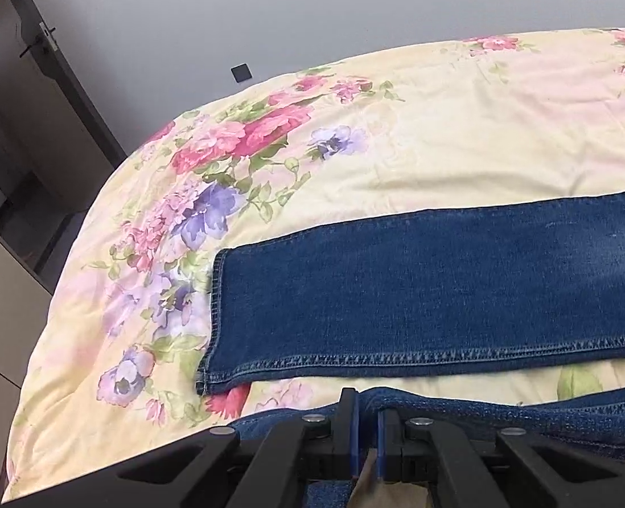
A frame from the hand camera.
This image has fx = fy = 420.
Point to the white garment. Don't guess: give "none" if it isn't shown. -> none
Locate a floral bedspread and estimate the distance from the camera (centimetres). Don't guess: give "none" if it isn't shown. -> x=482, y=119, 52 cm
Which object, the point at x=337, y=6 or the point at x=589, y=322, has more distance to the camera? -> the point at x=337, y=6
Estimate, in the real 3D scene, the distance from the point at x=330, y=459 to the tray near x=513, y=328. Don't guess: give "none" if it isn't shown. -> none
